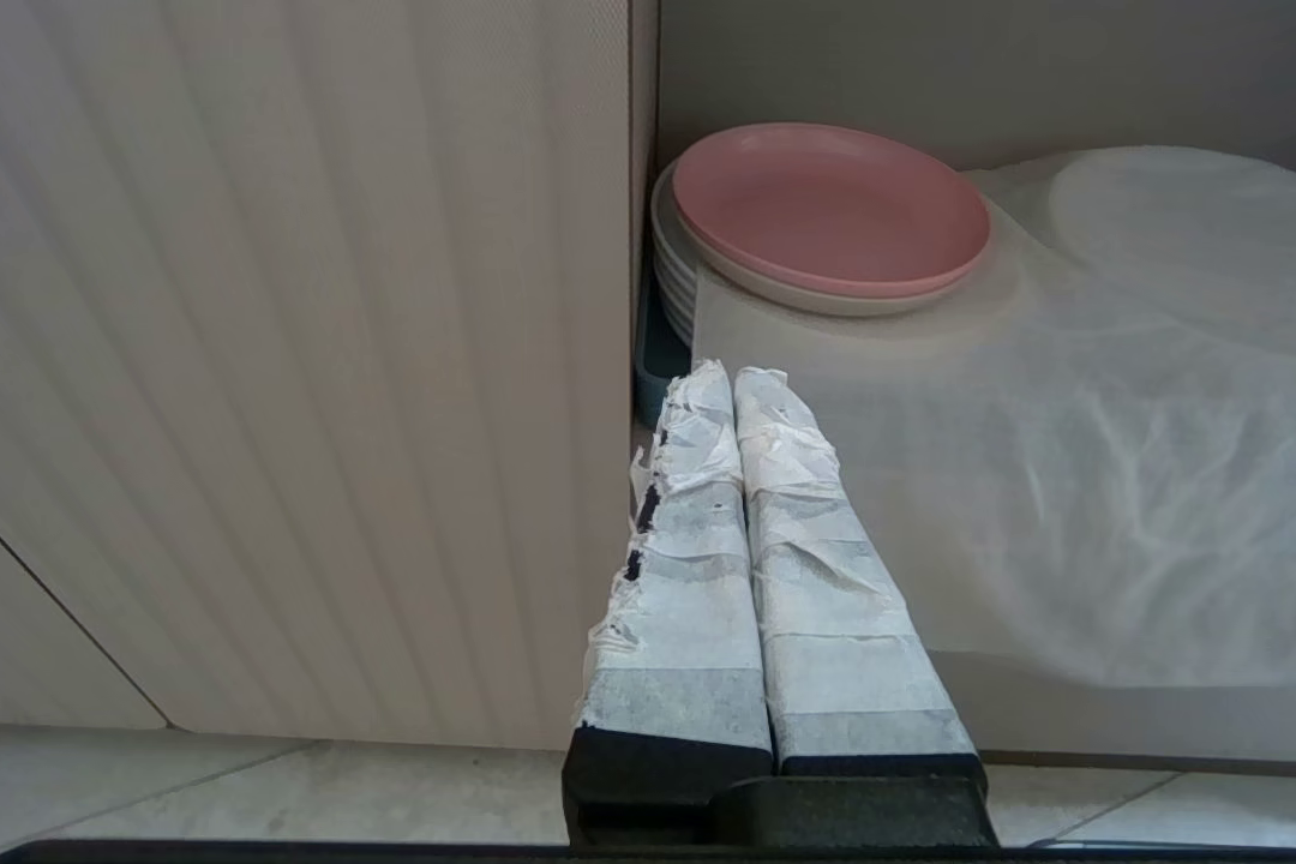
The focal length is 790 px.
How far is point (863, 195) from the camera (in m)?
0.52
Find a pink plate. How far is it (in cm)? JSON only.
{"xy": [816, 202], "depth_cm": 50.3}
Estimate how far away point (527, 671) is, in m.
0.55
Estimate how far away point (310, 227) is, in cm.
31.8
